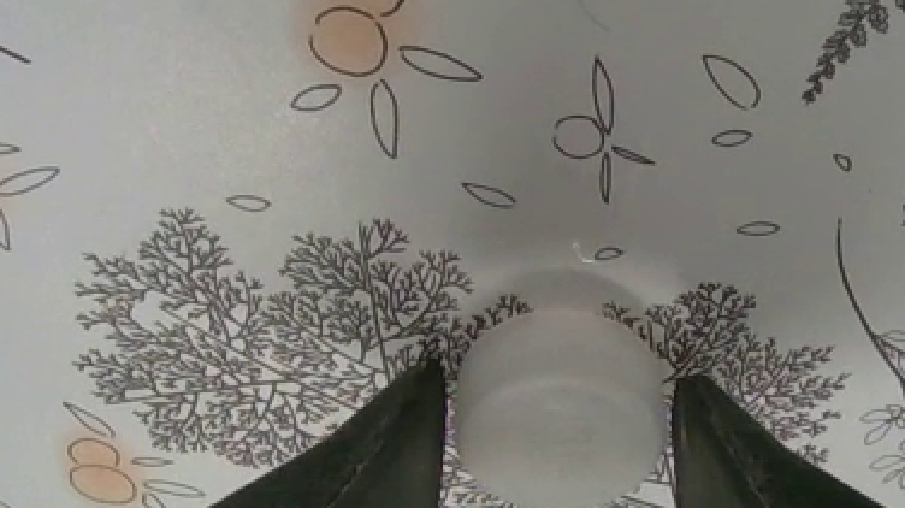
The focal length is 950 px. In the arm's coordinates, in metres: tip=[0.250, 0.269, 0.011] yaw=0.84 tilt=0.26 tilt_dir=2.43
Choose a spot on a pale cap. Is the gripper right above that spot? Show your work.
Pale cap: at (554, 417)
Where the gripper would land: (556, 389)
Offset right in the image ≈ 0.000 m
Offset up in the image ≈ 0.006 m, ignoring height (the point only appears below the landing spot because of the viewpoint)
Image right, in the arm's axes = (cos(yaw), sin(yaw)) = (cos(0.84), sin(0.84)) = (0.667, 0.745)
Image up, in the arm's axes = (-sin(yaw), cos(yaw)) = (-0.745, 0.667)
Move = offset right × image right + offset up × image up = 0.000 × (0.667, 0.745) + 0.006 × (-0.745, 0.667) = (-0.004, 0.004) m
Goal = tip + move = (0.250, 0.269) + (-0.004, 0.004) = (0.246, 0.273) m
Distance to move = √((-0.004)² + 0.004²) = 0.006 m
Lined up (within 0.02 m)? 0.006 < 0.02, so yes
